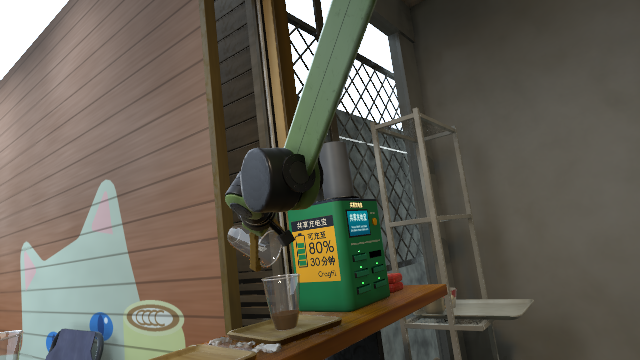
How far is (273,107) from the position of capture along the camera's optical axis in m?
1.325

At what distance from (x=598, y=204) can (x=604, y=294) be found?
0.435m

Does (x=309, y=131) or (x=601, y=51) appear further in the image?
(x=601, y=51)

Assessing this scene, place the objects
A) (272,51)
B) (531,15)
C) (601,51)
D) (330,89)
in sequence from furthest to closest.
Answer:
1. (531,15)
2. (601,51)
3. (272,51)
4. (330,89)

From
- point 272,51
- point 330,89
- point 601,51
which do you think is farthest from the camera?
point 601,51

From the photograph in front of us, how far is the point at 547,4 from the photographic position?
6.843ft

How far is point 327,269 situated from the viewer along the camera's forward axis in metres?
1.079

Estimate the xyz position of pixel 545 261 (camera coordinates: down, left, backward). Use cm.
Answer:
(42.8, -118.3, -203.3)

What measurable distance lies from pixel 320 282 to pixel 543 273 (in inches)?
59.81

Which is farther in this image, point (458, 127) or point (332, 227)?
point (458, 127)

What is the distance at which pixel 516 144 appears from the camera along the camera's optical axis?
214.5 cm

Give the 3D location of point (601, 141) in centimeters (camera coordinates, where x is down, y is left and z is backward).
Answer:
(-19.0, -138.9, -191.2)

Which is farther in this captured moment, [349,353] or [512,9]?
[512,9]

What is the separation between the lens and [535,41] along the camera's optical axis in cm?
211.2

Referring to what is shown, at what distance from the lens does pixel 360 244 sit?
3.673 feet

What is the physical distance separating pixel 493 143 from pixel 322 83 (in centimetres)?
194.8

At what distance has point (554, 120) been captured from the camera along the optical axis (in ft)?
6.690

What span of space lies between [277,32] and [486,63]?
145.8cm

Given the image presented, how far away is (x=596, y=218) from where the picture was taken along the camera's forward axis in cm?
190.9

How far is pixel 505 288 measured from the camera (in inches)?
84.39

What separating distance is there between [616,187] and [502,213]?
530 millimetres

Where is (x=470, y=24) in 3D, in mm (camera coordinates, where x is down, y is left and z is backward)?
(-936, -906, -2332)

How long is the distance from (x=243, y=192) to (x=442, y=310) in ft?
4.655
